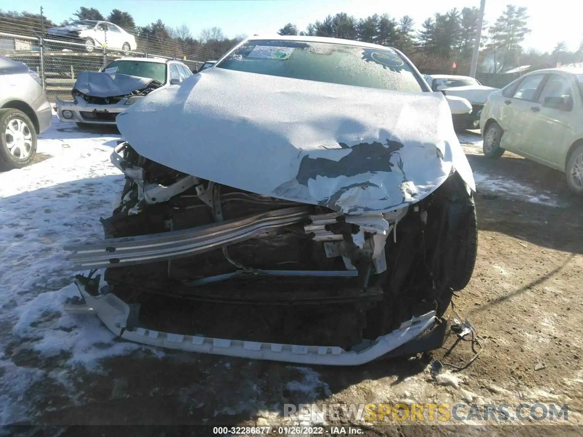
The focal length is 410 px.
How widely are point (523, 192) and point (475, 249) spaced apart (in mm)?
4002

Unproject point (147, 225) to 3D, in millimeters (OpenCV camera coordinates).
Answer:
(-810, 40, 2289)

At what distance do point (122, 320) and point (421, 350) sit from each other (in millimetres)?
1663

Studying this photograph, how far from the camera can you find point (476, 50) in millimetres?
18469

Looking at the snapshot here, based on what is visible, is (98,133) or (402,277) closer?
(402,277)

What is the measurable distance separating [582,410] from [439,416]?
2.46 ft

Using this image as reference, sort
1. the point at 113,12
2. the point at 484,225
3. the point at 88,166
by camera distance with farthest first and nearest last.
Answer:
the point at 113,12 → the point at 88,166 → the point at 484,225

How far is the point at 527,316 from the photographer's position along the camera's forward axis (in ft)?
9.18

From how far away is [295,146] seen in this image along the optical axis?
2004 millimetres

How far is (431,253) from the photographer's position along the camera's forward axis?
8.17ft

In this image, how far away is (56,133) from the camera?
743cm

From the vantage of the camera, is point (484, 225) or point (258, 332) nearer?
point (258, 332)

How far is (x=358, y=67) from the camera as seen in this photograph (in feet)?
11.2

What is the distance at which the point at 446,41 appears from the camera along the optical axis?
4603 cm

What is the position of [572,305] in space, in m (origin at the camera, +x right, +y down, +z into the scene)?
(2.04, 0.63, 2.97)

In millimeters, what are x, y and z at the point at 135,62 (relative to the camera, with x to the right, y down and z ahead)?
(-3396, -3416, 8906)

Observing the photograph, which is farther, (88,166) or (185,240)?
(88,166)

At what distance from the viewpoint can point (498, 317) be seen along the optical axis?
2775mm

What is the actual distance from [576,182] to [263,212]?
5124mm

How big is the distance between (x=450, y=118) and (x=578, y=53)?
150 ft

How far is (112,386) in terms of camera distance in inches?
77.3

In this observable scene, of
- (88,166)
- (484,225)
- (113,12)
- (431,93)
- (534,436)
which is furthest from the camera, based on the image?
(113,12)

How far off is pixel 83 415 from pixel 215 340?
0.66 m
